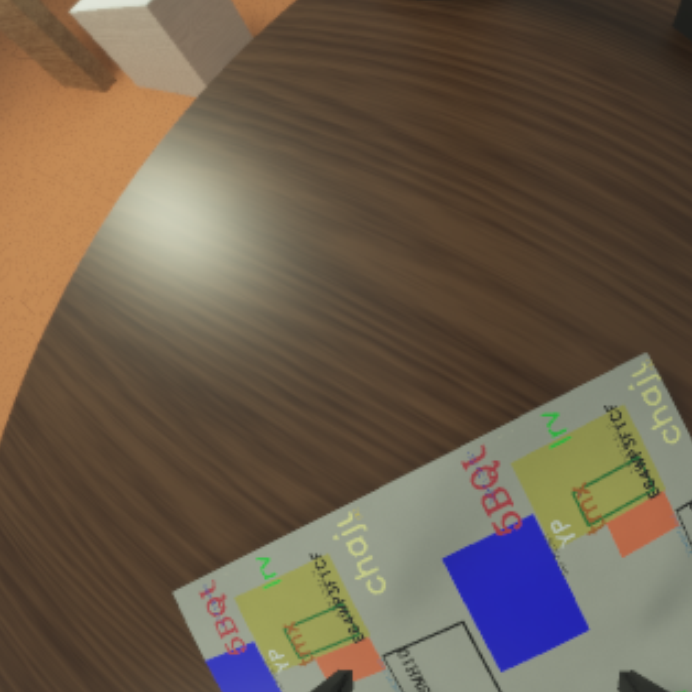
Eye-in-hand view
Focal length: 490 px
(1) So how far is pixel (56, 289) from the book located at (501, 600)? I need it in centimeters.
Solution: 148.6
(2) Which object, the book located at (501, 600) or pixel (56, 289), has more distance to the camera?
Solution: pixel (56, 289)
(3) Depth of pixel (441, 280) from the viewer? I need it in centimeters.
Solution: 19.4
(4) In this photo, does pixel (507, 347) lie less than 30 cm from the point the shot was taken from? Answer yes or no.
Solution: Yes
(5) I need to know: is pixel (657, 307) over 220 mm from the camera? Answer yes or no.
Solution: No
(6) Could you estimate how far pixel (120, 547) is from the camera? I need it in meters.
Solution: 0.209
